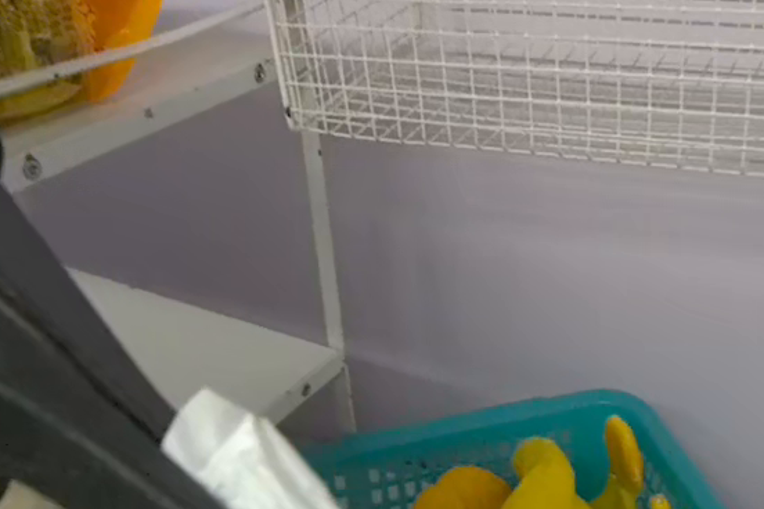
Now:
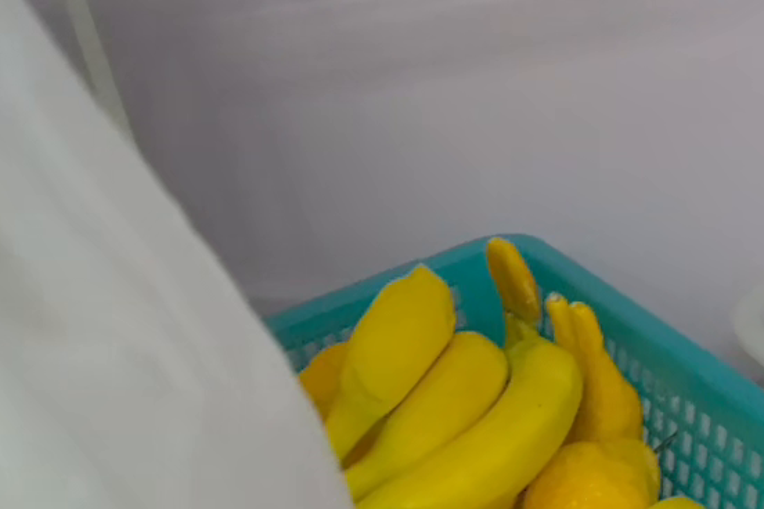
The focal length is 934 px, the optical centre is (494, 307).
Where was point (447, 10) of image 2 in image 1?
[611, 193]
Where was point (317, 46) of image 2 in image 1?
[491, 189]
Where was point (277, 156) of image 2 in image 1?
[435, 265]
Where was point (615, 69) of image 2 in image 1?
[747, 279]
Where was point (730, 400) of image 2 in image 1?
out of view
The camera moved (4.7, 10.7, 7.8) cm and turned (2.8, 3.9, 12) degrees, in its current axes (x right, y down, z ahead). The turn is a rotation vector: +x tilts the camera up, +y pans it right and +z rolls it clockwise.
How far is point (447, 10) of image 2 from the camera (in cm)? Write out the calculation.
In image 1: (611, 193)
Lens distortion: small, but non-square pixels can throw off triangulation
Depth ≈ 51.9 cm
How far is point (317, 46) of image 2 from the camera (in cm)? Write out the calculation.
In image 1: (491, 189)
Lens distortion: small, but non-square pixels can throw off triangulation
Depth ≈ 54.7 cm
